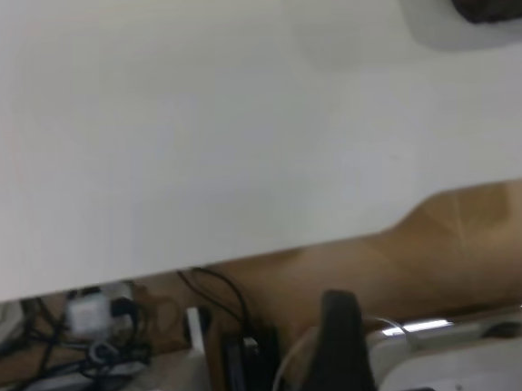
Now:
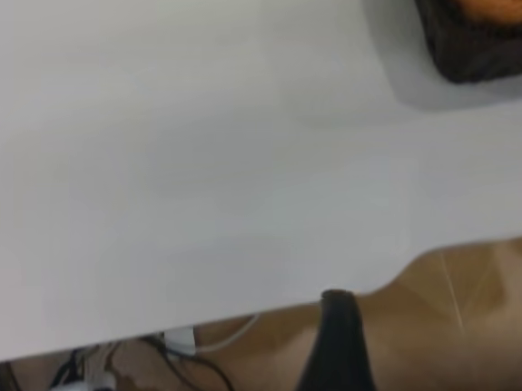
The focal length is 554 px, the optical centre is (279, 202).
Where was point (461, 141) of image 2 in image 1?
[475, 85]
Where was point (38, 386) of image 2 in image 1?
[58, 296]
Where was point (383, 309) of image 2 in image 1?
hidden
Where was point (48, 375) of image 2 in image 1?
hidden
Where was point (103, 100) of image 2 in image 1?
[105, 42]
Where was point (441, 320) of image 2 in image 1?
[444, 234]
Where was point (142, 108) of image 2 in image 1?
[146, 51]
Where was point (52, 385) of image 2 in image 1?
[71, 294]
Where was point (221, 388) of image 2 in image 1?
[232, 297]
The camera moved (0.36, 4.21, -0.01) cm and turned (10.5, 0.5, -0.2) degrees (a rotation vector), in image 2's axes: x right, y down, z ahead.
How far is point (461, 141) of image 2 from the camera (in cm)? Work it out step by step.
Same point in image 1: (475, 85)
Lens distortion: small
With the camera's turn undone = (475, 85) rotated by (-10.5, -0.5, 0.2) degrees = (466, 189)
Parallax in y = 189 − 141 = 48 px
Pixels from centre = 189 − 202 = -13 px
Depth = (focal length × move down − pixels from centre × move ahead) / parallax = (554 × 4.21 − (-13) × (-0.01)) / 48 = (2332.34 − 0.13) / 48 = 2332.21 / 48 = 48.6 cm
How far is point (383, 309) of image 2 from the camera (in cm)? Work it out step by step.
Same point in image 1: hidden, so can't triangulate
Depth by eye ≈ 119.3 cm
